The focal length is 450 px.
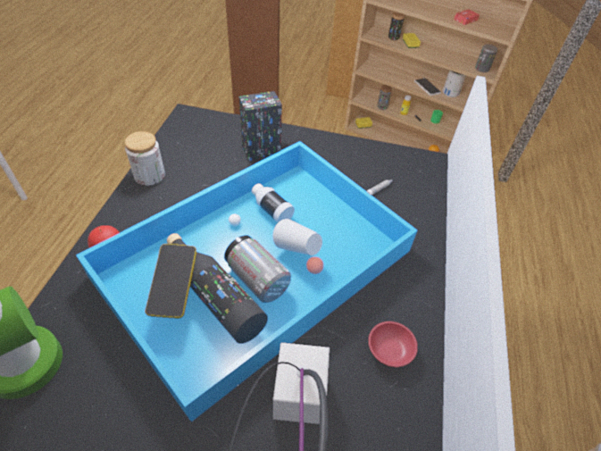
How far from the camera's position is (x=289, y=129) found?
1.345m

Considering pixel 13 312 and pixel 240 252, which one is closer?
pixel 13 312

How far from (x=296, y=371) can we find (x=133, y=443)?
0.301 metres

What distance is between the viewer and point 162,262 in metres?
0.896

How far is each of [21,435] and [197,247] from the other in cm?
47.0

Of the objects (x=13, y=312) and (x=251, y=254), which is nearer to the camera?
(x=13, y=312)

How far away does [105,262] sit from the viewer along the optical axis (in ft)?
3.149

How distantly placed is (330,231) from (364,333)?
276 millimetres

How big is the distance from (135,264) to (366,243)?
52.7 cm

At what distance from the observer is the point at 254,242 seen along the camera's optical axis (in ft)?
3.096

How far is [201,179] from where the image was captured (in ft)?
3.870

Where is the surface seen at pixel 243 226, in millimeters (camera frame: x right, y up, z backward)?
(-137, -2, -1076)

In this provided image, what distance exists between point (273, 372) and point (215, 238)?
35.7 cm

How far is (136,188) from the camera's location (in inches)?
45.12

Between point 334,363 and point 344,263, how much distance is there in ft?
0.806

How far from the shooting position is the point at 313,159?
116.3 cm

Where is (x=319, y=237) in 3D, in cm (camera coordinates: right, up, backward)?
(4.1, -2.5, -95.9)

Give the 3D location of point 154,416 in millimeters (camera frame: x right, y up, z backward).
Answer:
(-256, -335, -777)

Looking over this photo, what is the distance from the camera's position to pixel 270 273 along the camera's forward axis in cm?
88.6

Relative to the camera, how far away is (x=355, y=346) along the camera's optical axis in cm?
88.2
